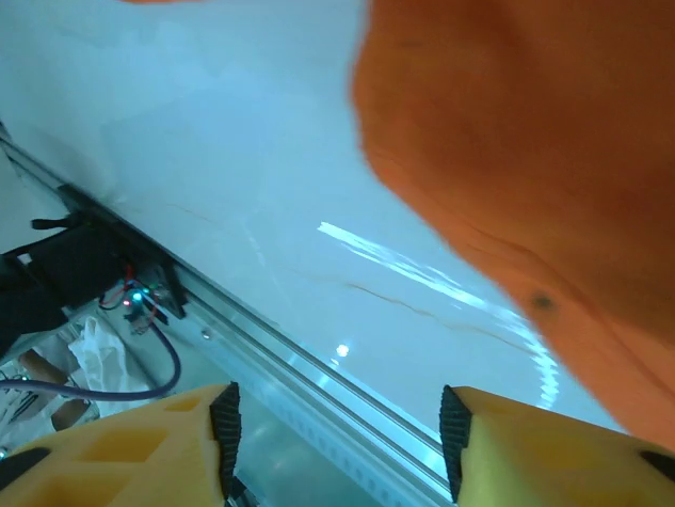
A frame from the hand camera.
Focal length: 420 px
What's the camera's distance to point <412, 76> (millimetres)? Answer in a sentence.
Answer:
The z-distance from the camera to point <412, 76> is 105 millimetres.
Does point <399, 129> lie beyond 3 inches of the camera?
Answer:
Yep
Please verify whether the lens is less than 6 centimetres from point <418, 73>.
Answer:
Nope
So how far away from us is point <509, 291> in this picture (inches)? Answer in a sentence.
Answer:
The depth of point <509, 291> is 4.7 inches.
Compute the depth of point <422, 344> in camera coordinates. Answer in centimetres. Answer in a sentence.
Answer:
Point <422, 344> appears at a camera distance of 16.1 centimetres.
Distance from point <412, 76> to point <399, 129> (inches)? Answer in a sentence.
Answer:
Point <399, 129> and point <412, 76> are 0.6 inches apart.
